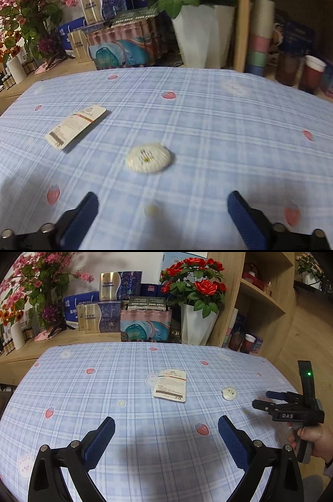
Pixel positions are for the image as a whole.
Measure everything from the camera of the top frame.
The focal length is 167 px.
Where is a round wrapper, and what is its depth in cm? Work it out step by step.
Position in the image: (149, 158)
Edges: (125, 162), (171, 154)
Apparent span = sqrt((171 - 125)^2 + (162 - 154)^2) = 47 px
Real span: about 5.7 cm
Depth = focal length * real span / apparent span = 167 * 5.7 / 47 = 20.3 cm
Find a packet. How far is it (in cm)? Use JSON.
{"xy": [75, 126], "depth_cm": 24.7}
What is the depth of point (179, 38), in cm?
36.2
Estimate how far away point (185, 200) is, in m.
0.168
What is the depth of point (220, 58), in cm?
37.9
